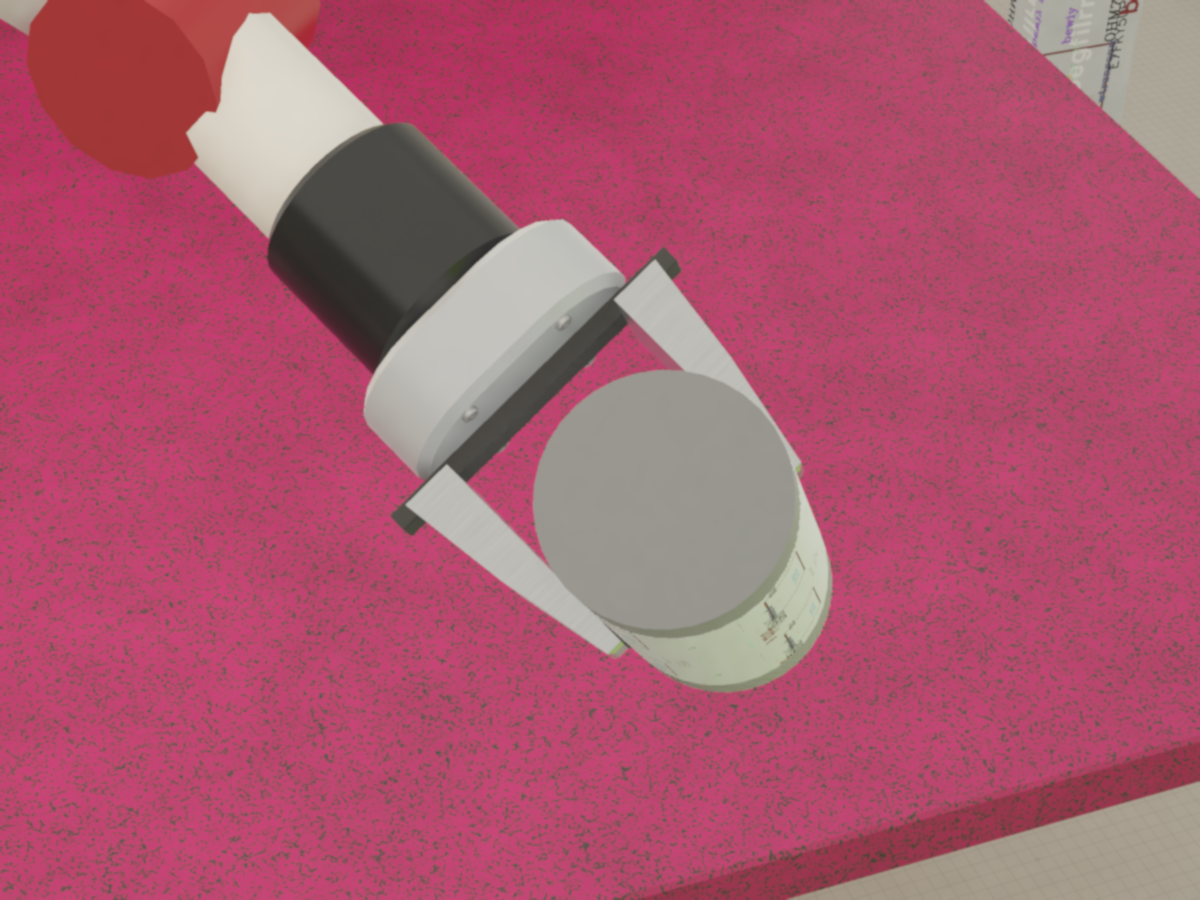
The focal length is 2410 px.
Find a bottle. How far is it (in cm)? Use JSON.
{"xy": [685, 529], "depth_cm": 53.8}
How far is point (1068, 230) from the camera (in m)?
1.348
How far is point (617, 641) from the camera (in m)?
0.623
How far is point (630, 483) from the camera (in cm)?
54.2
